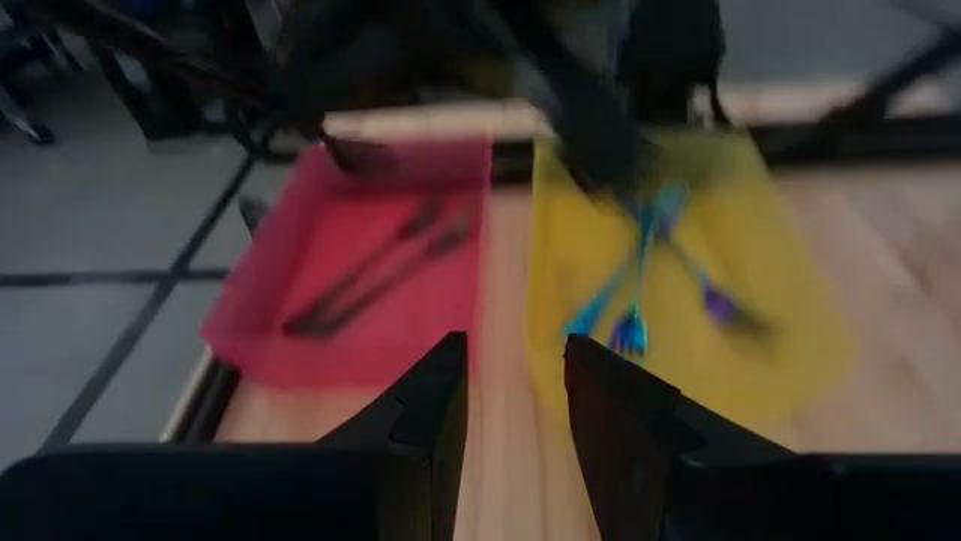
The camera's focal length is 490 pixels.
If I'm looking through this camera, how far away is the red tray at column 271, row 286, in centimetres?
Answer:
approx. 39.9 cm
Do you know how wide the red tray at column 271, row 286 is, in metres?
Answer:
approx. 0.195 m
